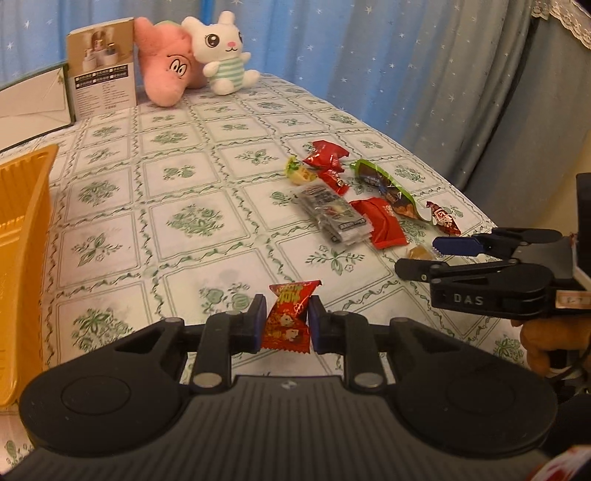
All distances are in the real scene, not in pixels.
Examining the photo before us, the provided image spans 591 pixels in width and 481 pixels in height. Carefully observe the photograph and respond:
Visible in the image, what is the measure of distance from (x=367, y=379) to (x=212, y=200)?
9.53 inches

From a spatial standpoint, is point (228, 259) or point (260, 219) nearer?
point (228, 259)

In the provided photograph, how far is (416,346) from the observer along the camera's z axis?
0.239ft

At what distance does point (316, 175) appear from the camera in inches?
12.21

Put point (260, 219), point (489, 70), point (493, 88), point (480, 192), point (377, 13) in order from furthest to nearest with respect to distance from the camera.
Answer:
point (480, 192), point (493, 88), point (489, 70), point (377, 13), point (260, 219)

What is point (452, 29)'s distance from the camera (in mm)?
689

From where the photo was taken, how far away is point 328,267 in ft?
0.759

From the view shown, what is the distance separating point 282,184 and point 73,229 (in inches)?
9.21

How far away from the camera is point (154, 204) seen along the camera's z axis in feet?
0.838

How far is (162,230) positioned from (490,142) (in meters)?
1.312

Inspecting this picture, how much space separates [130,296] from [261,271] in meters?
0.107

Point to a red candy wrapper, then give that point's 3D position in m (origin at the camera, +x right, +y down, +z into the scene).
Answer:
(288, 318), at (0.000, 0.042, 0.136)

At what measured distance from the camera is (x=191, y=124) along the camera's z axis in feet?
1.252

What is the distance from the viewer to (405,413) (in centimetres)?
4.6

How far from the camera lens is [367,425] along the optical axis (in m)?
0.045

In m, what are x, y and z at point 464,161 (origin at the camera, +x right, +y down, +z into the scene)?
(0.823, -0.340, 1.067)

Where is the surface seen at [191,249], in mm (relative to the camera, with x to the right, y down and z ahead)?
(-82, 13, 224)

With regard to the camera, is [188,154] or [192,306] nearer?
[192,306]

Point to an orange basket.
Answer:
(22,236)
